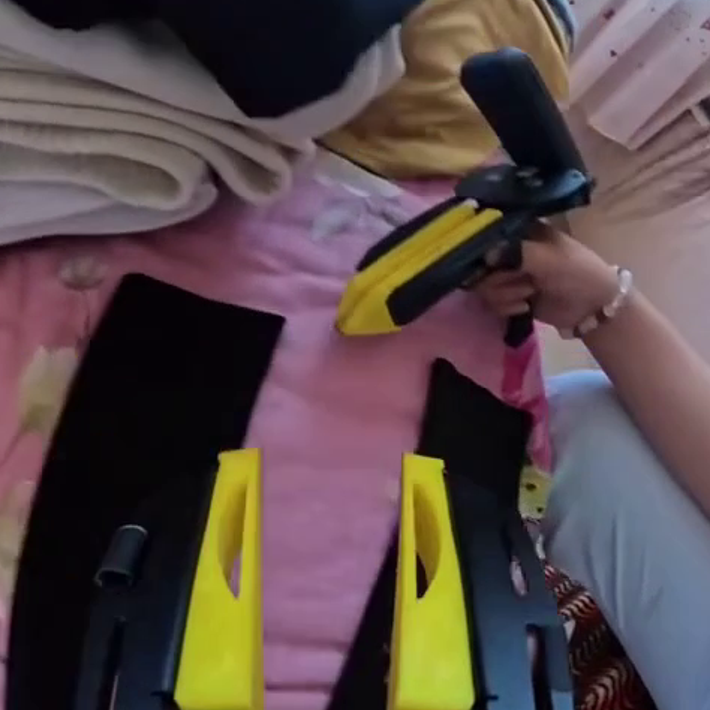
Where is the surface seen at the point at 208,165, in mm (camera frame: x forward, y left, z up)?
(279, 100, 138)

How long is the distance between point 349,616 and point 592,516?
0.283 m

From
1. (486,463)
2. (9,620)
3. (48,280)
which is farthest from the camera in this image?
(486,463)

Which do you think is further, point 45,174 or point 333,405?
point 333,405

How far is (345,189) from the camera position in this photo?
1.444ft

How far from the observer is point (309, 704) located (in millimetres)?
237

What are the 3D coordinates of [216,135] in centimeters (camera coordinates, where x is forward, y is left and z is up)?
(25.6, 8.7, 14.8)

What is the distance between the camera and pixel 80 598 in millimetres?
216

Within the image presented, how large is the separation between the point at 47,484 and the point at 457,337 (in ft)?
1.227

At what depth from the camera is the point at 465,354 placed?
0.408 meters

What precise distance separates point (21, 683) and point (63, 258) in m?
0.338

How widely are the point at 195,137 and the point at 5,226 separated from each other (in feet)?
0.546

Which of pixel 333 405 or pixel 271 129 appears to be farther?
pixel 333 405

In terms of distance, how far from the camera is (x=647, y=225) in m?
1.485

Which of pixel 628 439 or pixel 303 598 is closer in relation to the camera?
pixel 303 598

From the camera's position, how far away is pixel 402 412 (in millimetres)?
354

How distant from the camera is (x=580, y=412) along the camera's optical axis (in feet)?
1.432

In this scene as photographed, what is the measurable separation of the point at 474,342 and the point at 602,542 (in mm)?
255

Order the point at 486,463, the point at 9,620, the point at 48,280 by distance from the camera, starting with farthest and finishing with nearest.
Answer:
the point at 486,463, the point at 48,280, the point at 9,620

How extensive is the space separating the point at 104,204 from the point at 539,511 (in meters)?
0.497

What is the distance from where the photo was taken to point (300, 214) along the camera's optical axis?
404mm

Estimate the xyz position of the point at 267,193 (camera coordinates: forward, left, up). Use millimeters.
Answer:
(325, 67, 130)

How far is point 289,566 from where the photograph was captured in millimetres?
274
